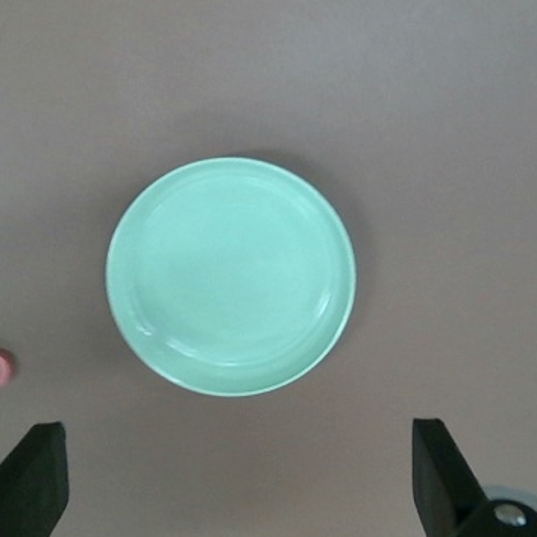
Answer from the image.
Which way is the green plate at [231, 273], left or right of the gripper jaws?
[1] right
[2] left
2
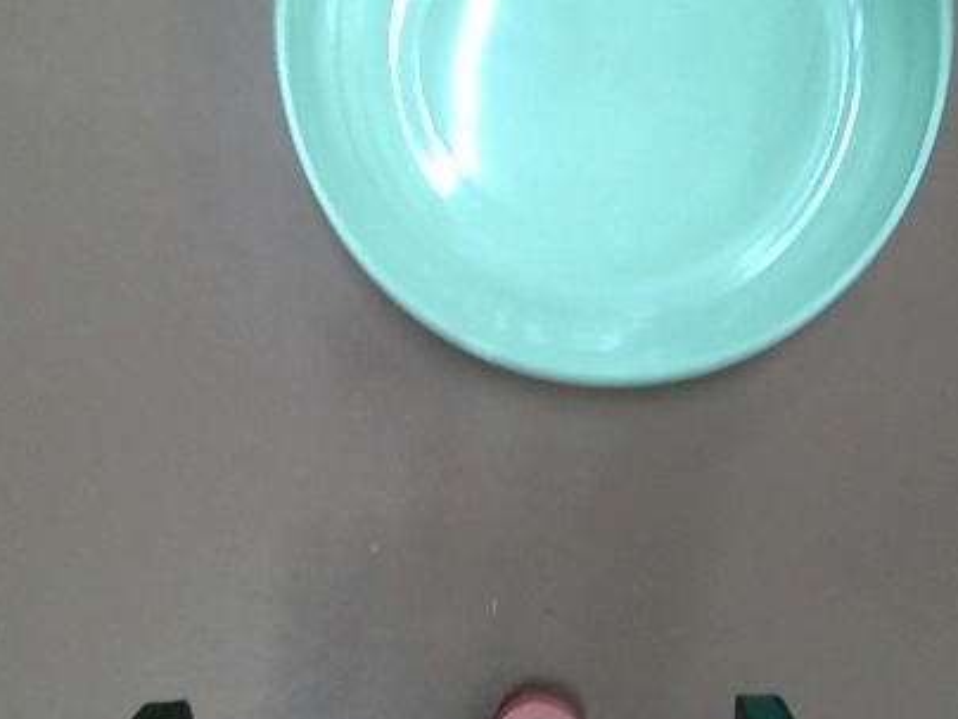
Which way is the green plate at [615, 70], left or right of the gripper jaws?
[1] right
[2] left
1
